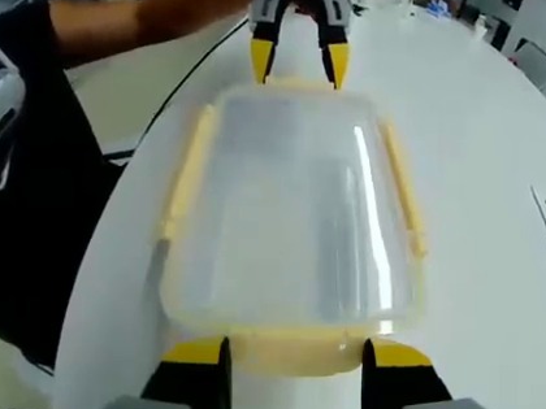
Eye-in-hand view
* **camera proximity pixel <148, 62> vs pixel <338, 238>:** Pixel <338, 238>
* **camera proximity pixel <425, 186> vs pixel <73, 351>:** Pixel <73, 351>
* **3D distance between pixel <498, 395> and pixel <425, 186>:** 0.243 m
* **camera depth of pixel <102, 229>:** 0.236 m
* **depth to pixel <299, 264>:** 0.209 m
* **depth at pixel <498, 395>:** 0.137 m
